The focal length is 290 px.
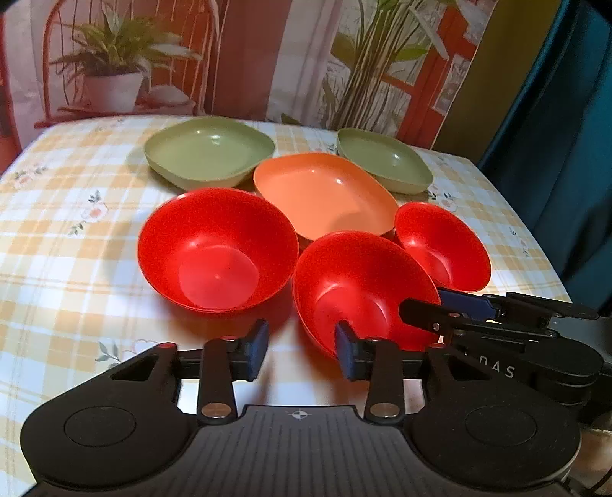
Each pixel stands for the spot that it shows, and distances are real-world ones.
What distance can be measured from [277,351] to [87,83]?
591mm

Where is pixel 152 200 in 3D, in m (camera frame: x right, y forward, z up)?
(-0.151, 0.265, 0.057)

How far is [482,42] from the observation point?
36.1 centimetres

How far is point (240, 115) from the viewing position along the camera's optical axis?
0.501 m

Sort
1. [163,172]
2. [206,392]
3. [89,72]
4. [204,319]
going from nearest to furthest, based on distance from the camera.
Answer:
[206,392]
[204,319]
[163,172]
[89,72]

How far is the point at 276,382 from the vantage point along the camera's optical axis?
17.8 cm

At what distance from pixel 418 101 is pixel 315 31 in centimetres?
25.0

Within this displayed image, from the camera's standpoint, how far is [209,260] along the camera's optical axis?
22.6cm

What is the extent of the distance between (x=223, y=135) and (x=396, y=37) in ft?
1.179

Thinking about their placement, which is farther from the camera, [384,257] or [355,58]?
[355,58]

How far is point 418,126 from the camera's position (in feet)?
1.744

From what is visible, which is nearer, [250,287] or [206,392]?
[206,392]

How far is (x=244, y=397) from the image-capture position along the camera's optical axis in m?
0.166

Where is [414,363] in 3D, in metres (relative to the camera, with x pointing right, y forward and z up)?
(0.038, 0.083, -0.035)

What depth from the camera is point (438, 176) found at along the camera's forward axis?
17.51 inches

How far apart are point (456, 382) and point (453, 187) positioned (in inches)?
17.85

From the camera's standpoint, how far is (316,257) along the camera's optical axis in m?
0.206
